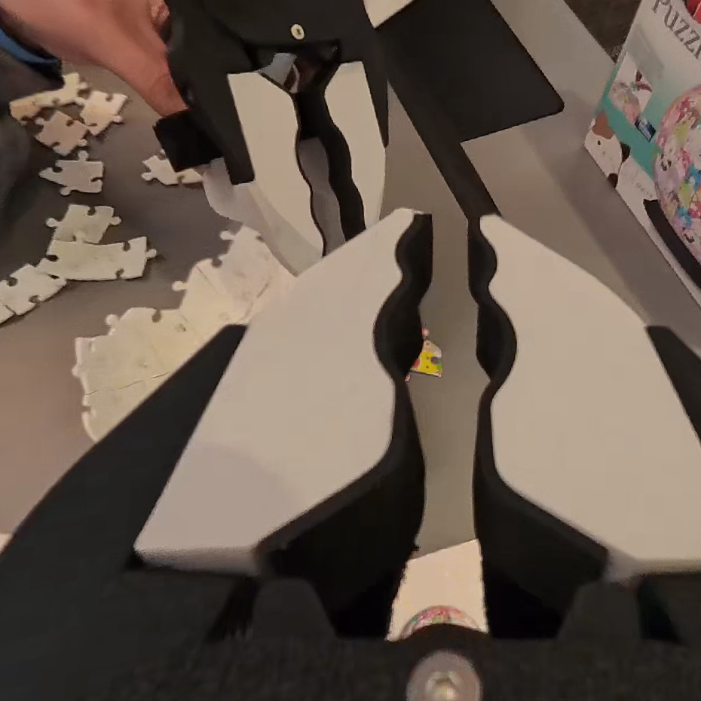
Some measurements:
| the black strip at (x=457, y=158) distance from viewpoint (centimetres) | 41.2 |
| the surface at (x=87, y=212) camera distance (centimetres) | 40.8 |
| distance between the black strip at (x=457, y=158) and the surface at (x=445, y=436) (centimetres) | 19.8 |
